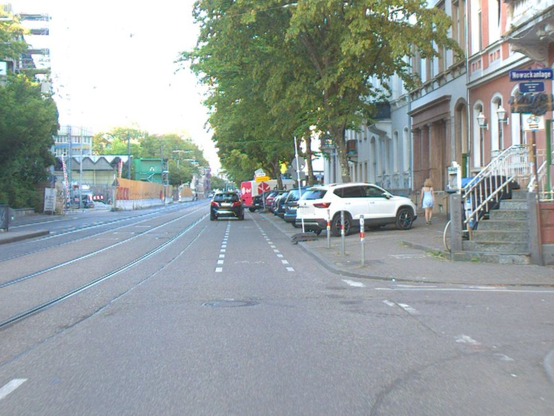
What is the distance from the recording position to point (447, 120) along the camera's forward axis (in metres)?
35.1

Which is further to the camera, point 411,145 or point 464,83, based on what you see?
point 411,145

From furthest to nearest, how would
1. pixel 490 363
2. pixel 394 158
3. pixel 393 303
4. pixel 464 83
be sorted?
pixel 394 158 → pixel 464 83 → pixel 393 303 → pixel 490 363

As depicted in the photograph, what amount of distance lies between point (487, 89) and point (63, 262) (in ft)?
53.1

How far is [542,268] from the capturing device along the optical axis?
1555 cm

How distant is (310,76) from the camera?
3049 centimetres

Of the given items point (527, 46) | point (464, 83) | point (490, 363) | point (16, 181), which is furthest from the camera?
point (16, 181)

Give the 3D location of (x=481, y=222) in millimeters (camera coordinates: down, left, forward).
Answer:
(265, -4102, 17692)

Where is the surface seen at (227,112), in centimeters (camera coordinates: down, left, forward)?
(-597, 322, 5832)

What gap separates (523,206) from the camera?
58.1 feet

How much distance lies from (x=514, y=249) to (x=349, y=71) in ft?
45.1

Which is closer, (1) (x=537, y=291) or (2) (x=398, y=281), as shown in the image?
(1) (x=537, y=291)

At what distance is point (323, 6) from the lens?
26217mm

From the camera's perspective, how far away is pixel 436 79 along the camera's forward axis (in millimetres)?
36972

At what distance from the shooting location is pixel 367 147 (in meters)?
57.1

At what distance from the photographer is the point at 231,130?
68.8 meters

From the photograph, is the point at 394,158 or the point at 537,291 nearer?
the point at 537,291

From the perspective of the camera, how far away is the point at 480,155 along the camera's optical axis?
31.3 metres

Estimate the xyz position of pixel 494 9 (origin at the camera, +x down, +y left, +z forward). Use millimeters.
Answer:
(-6237, -7194, 28997)

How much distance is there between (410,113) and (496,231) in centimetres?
2513

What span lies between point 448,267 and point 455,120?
62.9 ft

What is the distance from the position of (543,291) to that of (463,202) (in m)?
4.95

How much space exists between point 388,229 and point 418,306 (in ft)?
60.3
